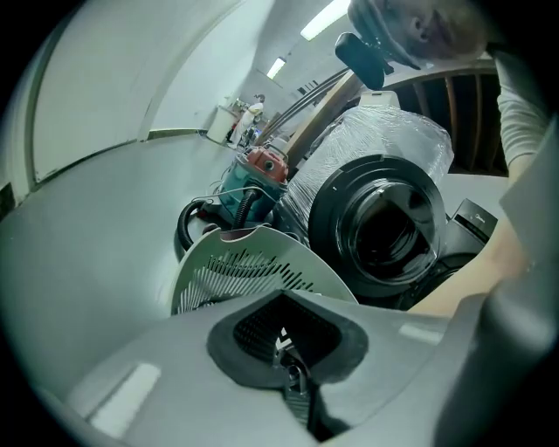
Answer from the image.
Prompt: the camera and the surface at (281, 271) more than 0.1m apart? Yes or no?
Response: Yes.

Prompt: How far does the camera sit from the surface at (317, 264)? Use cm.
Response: 29.5

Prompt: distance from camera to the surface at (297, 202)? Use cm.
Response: 67.9

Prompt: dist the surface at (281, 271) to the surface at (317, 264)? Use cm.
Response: 8.9

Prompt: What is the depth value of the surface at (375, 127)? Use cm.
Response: 44.8

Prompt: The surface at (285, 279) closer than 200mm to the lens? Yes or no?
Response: No.

